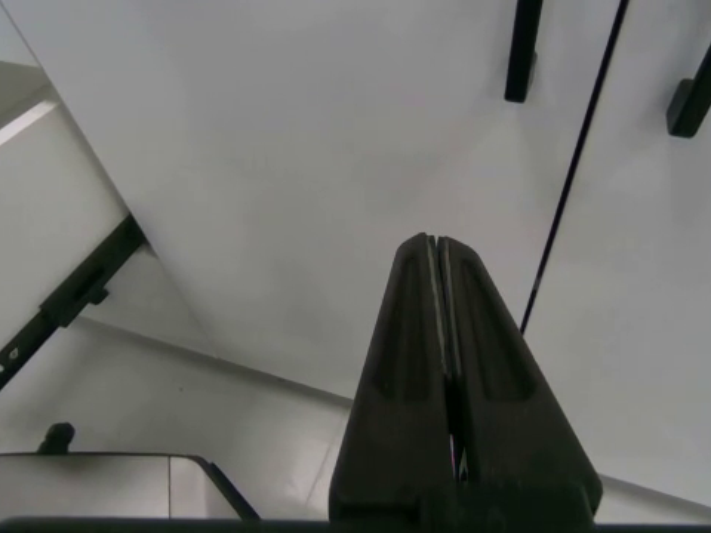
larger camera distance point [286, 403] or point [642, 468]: point [286, 403]
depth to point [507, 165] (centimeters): 27.4
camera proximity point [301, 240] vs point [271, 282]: point [301, 240]
